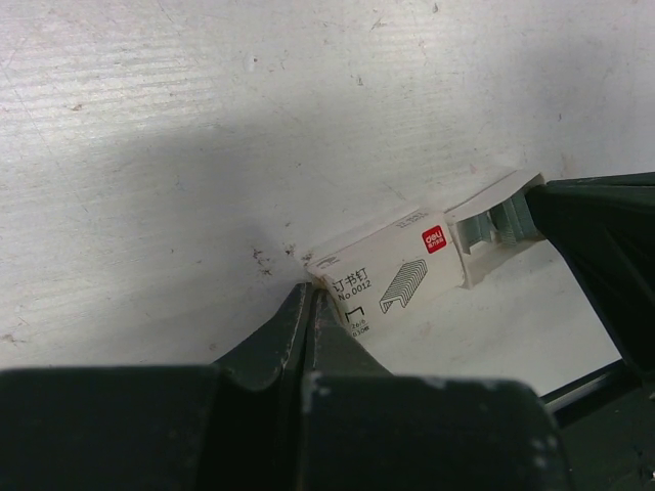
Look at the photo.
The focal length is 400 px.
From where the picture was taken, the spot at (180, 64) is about 11.9 centimetres away.
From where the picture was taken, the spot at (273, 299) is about 14.8 centimetres away.
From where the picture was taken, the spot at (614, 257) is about 13.8 centimetres away.
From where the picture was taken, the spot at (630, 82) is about 18.8 centimetres away.
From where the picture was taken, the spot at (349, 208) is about 15.0 centimetres away.
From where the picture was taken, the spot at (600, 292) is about 14.8 centimetres away.
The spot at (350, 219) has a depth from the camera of 15.2 centimetres.
